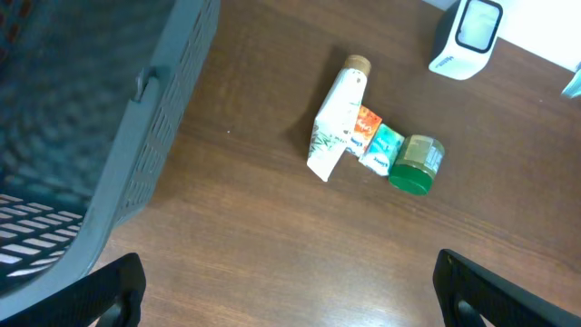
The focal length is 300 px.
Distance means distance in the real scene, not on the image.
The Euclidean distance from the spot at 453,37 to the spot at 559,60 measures 32cm.
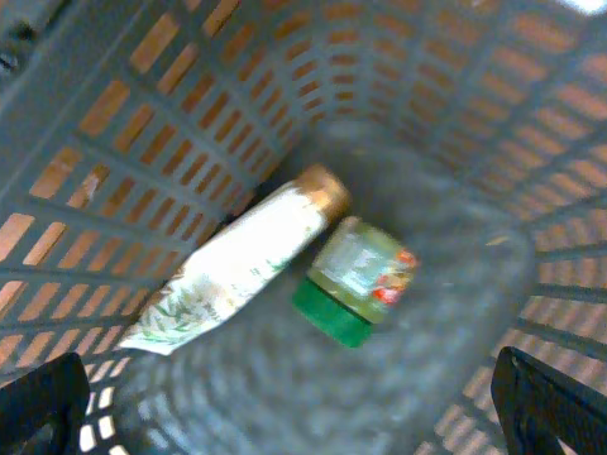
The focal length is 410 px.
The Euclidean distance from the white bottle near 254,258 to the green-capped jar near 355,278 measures 9cm.
